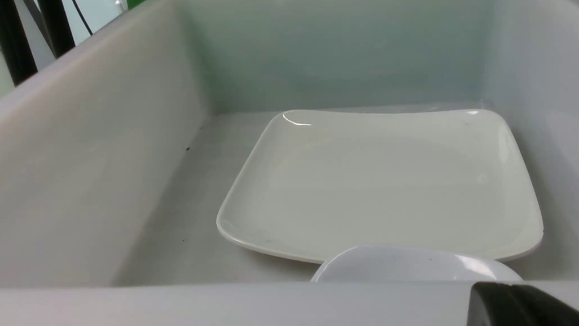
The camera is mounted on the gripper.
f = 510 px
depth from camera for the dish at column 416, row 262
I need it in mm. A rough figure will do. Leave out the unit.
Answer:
314
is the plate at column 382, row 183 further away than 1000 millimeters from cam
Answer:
no
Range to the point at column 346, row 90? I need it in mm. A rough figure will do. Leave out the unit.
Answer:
606
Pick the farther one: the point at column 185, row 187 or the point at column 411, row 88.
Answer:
point at column 411, row 88
